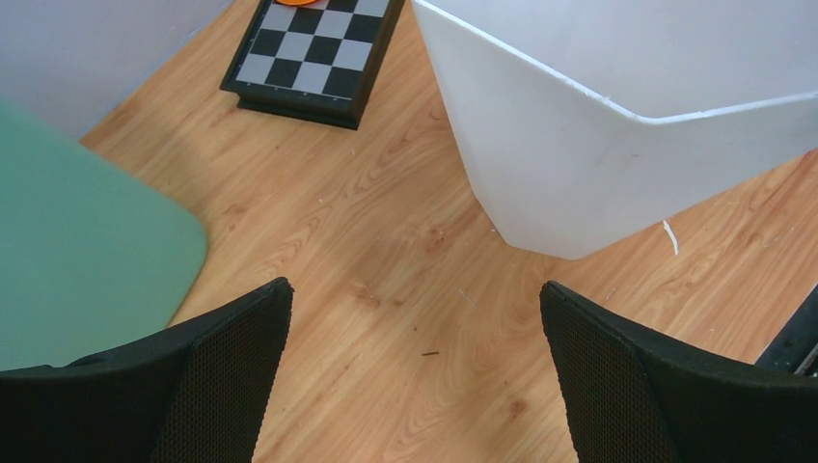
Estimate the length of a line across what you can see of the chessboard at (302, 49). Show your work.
True size ≈ 16.4 cm
Edges: (243, 38), (380, 65)
Size in pixels = √((380 - 243)² + (65 - 38)²) = 140 px
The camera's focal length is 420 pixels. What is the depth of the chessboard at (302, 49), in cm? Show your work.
Depth = focal length · true size / size in pixels = 420 · 16.4 / 140 = 49.2 cm
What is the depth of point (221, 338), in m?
0.097
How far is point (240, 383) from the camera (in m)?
0.108
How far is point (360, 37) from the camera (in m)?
0.453
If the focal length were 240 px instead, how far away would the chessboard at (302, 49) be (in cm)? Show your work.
Depth = focal length · true size / size in pixels = 240 · 16.4 / 140 = 28.1 cm
